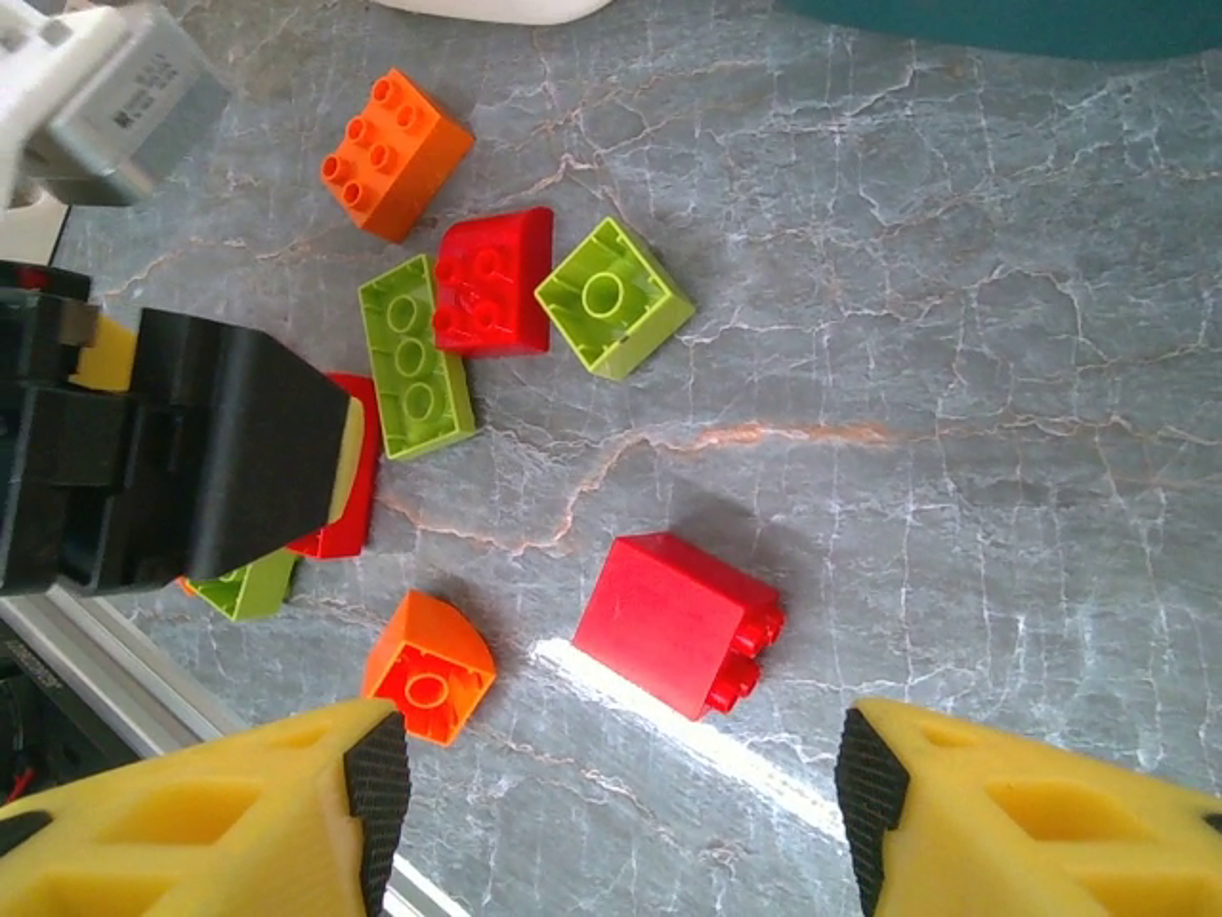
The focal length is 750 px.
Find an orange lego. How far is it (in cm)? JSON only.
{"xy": [401, 151], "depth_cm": 25.1}
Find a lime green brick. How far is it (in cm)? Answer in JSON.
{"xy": [613, 300], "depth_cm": 21.5}
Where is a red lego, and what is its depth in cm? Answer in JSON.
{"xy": [680, 621], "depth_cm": 18.1}
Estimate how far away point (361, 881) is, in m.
0.08
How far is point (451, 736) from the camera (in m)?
0.24
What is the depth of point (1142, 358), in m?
0.17
